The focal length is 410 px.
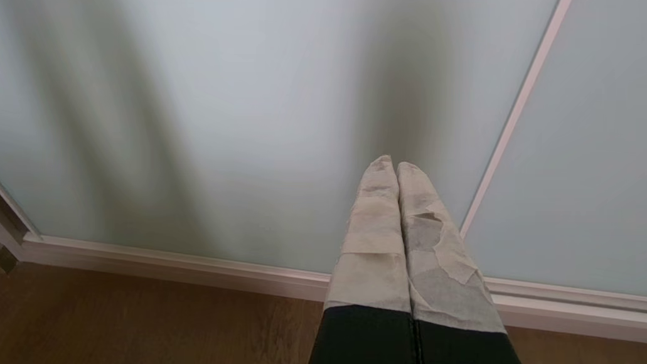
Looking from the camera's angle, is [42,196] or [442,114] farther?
[42,196]

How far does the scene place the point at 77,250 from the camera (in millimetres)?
808

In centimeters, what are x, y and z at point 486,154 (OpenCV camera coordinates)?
(21.2, -3.6, 51.1)

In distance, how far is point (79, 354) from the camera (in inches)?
28.43

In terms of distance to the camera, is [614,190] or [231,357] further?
[231,357]

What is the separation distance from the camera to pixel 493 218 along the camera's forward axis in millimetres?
595

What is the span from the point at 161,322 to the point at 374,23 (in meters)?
0.65

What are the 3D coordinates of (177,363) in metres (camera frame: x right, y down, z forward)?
(-0.254, 0.318, 0.719)

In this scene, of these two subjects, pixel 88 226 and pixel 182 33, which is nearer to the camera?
pixel 182 33

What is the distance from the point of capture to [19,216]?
0.76m

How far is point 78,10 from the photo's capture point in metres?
0.47

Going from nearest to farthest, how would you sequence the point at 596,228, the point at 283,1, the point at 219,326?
1. the point at 283,1
2. the point at 596,228
3. the point at 219,326

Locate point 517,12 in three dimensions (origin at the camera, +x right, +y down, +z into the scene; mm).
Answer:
(191, -166, 387)

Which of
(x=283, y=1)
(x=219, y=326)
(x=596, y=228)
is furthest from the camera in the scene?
(x=219, y=326)

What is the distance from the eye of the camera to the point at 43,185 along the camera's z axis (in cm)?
70.1

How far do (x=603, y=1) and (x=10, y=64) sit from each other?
26.52 inches

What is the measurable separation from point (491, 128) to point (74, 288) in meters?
0.80

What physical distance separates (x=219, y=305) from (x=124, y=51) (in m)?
0.49

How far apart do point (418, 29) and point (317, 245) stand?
41.0cm

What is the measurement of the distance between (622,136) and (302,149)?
402 millimetres

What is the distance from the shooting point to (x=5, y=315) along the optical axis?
0.77 m

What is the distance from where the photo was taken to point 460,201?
1.898ft

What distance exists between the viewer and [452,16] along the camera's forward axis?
1.316 feet
